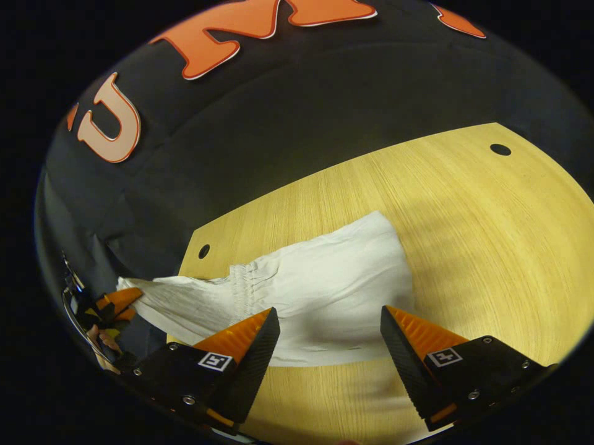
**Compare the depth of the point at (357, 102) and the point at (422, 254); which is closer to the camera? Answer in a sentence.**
That would be the point at (422, 254).

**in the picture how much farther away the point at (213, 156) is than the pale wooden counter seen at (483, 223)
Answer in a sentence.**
The point at (213, 156) is 21 centimeters farther back.

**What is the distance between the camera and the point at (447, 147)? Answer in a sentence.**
It's about 33 centimeters away.

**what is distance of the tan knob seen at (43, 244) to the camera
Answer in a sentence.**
This photo doesn't show any tan knob.

